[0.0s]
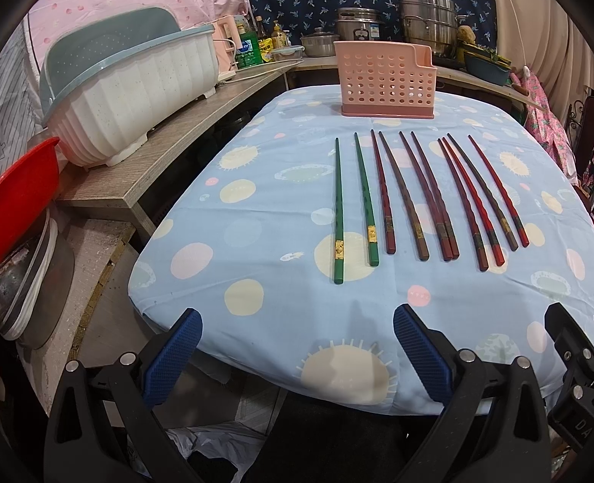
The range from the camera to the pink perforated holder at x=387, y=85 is 31.9 centimetres.
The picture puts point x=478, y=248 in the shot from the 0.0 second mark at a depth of 16.8 centimetres.
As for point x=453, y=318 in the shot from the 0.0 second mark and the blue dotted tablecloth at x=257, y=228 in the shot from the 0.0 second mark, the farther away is the blue dotted tablecloth at x=257, y=228 in the shot from the 0.0 second mark.
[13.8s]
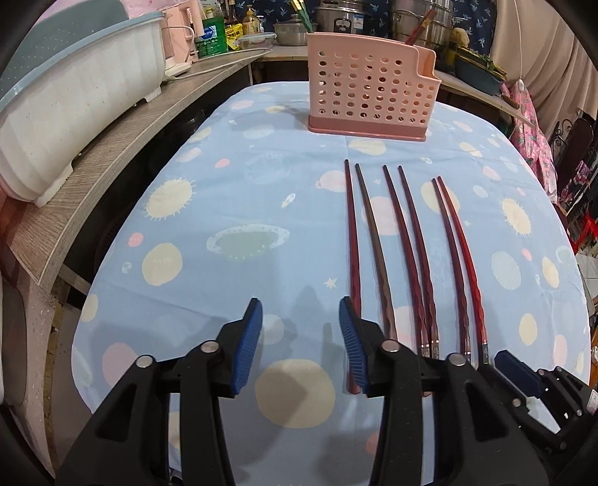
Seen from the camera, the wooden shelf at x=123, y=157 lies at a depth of 20.3 centimetres.
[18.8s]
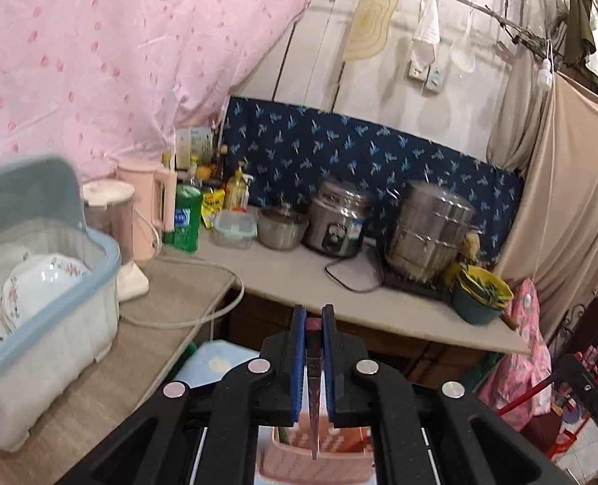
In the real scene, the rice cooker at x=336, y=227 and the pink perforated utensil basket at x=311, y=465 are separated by 77.4 centimetres, point to point.
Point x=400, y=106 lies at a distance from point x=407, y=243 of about 68.2 centimetres.
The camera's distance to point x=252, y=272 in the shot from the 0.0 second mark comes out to 20.2 centimetres.
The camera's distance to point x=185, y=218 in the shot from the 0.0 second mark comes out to 26.8 centimetres.
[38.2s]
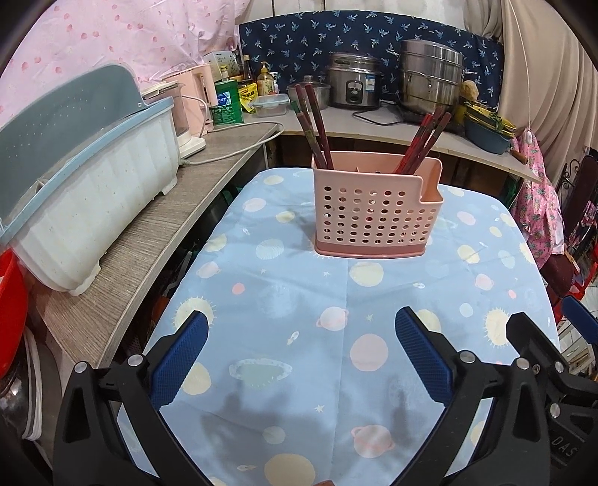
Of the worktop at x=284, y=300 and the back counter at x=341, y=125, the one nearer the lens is the worktop.
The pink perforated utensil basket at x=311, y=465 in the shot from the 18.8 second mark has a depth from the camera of 27.3 centimetres.
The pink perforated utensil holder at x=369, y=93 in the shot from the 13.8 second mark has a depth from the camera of 24.1 centimetres.
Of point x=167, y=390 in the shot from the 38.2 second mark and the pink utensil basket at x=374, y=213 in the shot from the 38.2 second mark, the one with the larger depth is the pink utensil basket at x=374, y=213 in the shot from the 38.2 second mark.
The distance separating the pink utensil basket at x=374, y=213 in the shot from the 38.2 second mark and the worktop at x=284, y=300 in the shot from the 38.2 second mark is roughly 16.5 centimetres.
